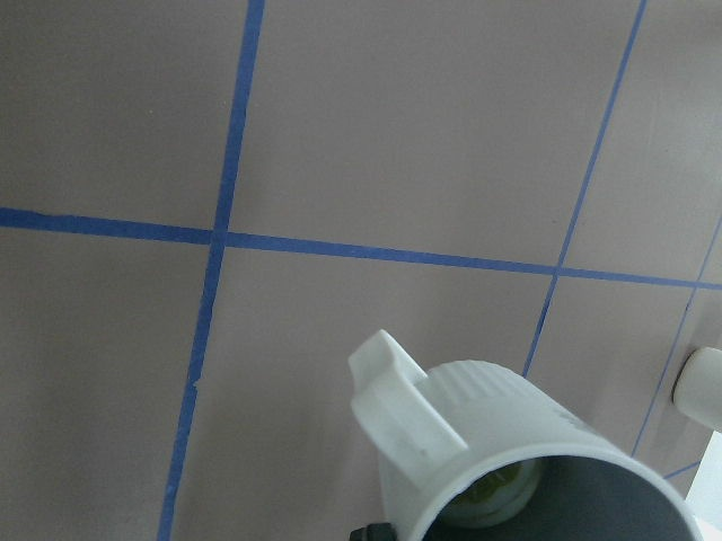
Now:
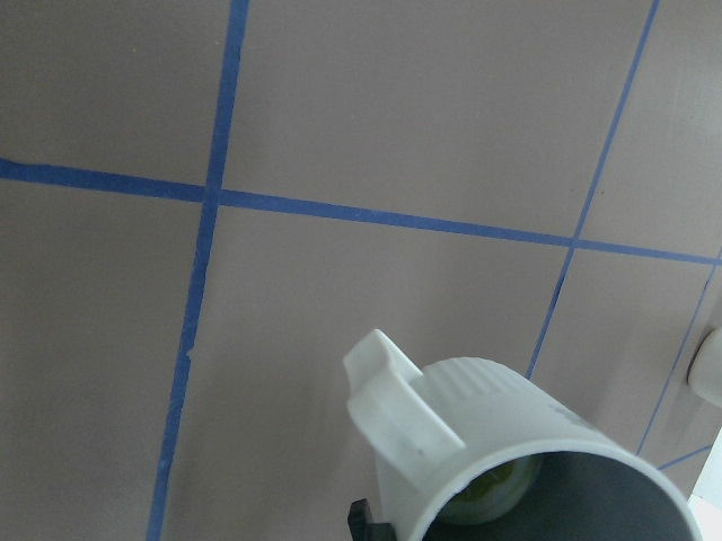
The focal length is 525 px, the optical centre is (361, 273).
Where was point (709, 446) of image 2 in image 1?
[697, 463]
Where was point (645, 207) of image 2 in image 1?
[625, 236]
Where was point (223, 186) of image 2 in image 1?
[230, 229]
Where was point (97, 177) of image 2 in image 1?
[115, 225]
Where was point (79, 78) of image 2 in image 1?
[101, 137]
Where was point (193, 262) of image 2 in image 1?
[201, 299]
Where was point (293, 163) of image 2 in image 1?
[294, 207]
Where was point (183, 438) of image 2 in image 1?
[189, 464]
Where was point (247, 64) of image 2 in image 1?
[252, 120]
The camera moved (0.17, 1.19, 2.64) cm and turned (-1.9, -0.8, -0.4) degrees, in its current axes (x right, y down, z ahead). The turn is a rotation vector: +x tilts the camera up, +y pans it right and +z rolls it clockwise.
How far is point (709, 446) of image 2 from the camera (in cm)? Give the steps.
Match in image 1: (697, 463)
Lens distortion: small
With the camera's turn undone = (697, 463) rotated by (1.9, 0.8, 0.4) degrees = (702, 447)
Parallax in x = 702 - 709 = -7 px, too small to triangulate
Depth by eye ≈ 110.0 cm
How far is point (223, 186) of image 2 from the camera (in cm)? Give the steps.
Match in image 1: (230, 229)
Lens distortion: small
With the camera's turn undone = (230, 229) rotated by (1.9, 0.8, 0.4) degrees = (238, 211)
Parallax in y = 211 - 186 = 25 px
Pixels from centre = 211 - 273 = -62 px
Depth = (focal length × move down - pixels from centre × move ahead) / parallax = (525 × 1.19 - (-62) × 2.64) / 25 = (624.75 - (-163.68)) / 25 = 788.43 / 25 = 31.5 cm
